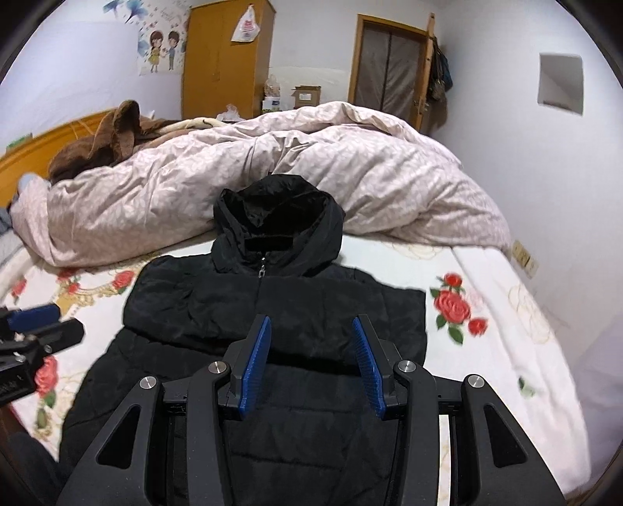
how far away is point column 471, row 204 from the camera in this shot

54.1 cm

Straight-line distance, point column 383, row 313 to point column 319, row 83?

273.3 cm

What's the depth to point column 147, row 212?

44.6 cm

